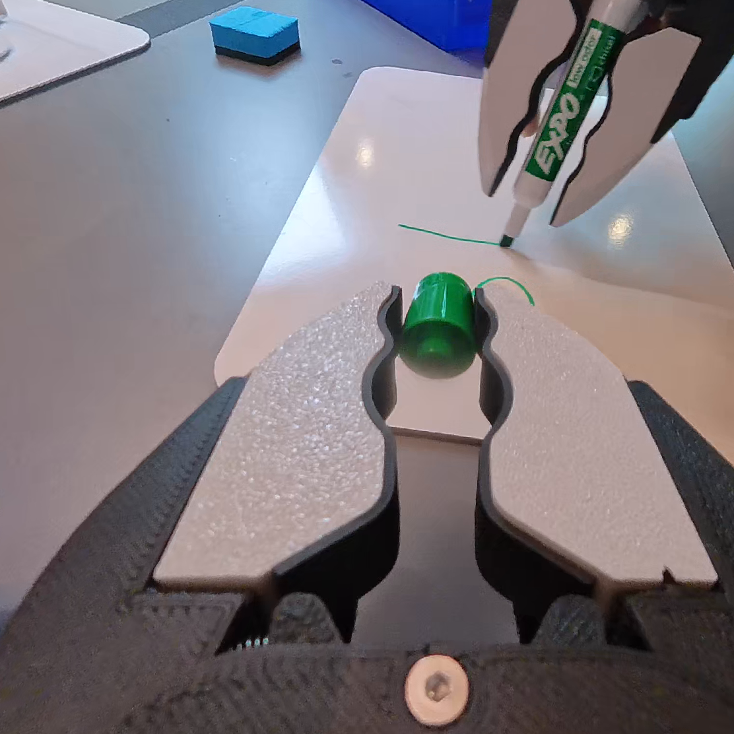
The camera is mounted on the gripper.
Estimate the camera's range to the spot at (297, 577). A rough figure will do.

The camera is 3in from the spot at (297, 577).

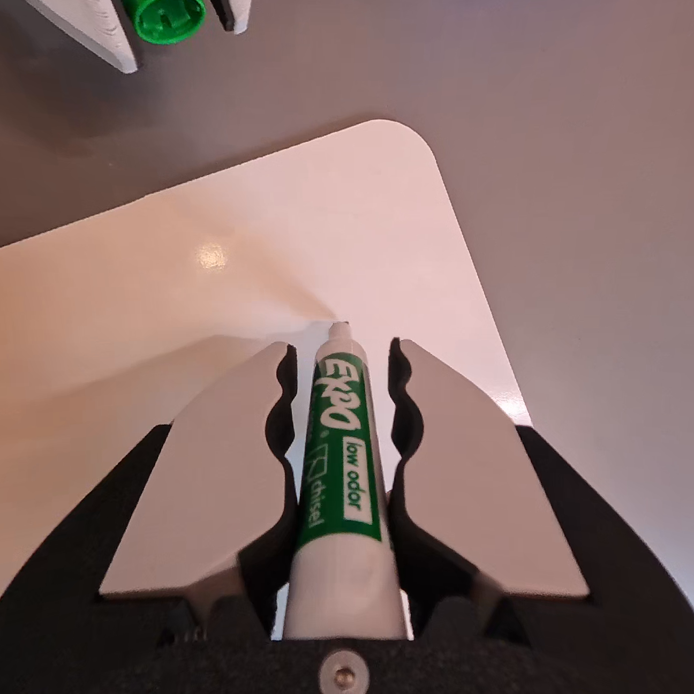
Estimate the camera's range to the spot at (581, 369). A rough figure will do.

The camera is 7in from the spot at (581, 369).

